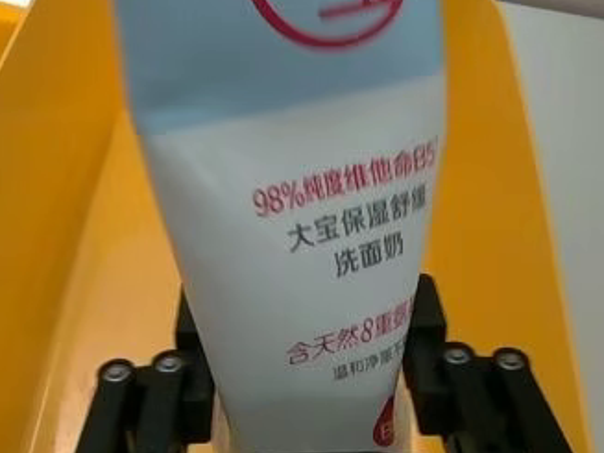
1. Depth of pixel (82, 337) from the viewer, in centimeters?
Pixel (82, 337) appears at a camera distance of 32.7cm.
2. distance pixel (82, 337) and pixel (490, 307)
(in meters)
Pixel (490, 307) lies at a distance from pixel (82, 337) of about 0.179m.
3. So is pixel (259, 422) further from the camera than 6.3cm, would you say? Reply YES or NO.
YES
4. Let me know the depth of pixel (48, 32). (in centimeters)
Measured from the camera, pixel (48, 32) is 29.6cm away.
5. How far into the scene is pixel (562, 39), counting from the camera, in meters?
Measured from the camera, pixel (562, 39) is 0.520m away.
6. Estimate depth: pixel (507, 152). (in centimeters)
The distance from the camera to pixel (507, 152) is 29.9cm.
